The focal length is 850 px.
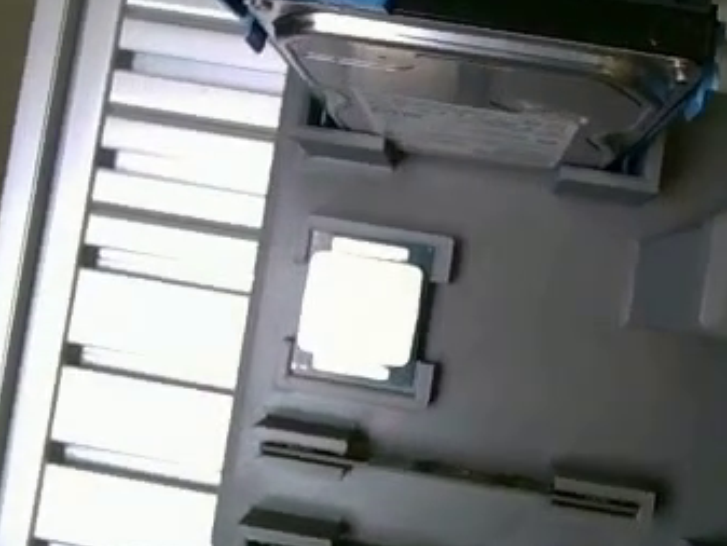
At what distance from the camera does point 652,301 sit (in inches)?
10.46

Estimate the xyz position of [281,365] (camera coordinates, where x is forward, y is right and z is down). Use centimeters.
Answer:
(32.0, -3.0, 3.5)

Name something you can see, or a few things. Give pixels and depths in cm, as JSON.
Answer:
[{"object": "hard drive", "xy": [482, 70], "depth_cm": 18.7}]

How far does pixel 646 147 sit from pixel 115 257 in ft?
0.692

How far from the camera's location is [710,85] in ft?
0.613

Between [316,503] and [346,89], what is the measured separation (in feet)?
0.553

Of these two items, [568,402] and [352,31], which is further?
[568,402]

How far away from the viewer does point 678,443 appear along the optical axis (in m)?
0.309

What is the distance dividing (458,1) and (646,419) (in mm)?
196

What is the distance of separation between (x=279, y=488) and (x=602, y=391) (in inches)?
5.07

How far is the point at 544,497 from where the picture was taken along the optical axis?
0.306m

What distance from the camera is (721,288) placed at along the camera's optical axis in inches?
7.02

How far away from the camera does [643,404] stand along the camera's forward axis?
1.022 feet

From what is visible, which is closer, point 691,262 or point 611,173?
point 691,262

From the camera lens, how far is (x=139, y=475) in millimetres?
348

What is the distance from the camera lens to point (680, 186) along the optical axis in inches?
12.30

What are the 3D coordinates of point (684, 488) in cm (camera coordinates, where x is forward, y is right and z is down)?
(30.8, 12.1, 8.1)

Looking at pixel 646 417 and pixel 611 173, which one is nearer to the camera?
pixel 611 173
